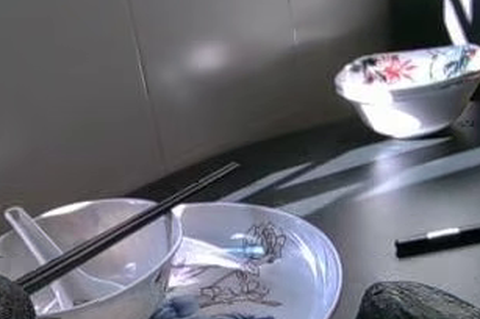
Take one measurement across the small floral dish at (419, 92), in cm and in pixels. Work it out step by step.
Actual span ≈ 10.5 cm
Opposite edges: (349, 101), (475, 86)
Span in pixels = √((475 - 349)² + (101 - 86)²) = 127 px
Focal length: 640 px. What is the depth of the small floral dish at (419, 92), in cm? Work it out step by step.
Distance from the camera = focal length · actual span / span in pixels = 640 · 10.5 / 127 = 52.9 cm
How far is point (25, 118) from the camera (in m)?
0.55
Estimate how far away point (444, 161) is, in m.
0.53
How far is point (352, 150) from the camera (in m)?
0.59
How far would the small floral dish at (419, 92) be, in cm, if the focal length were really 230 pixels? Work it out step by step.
Distance from the camera = focal length · actual span / span in pixels = 230 · 10.5 / 127 = 19.0 cm
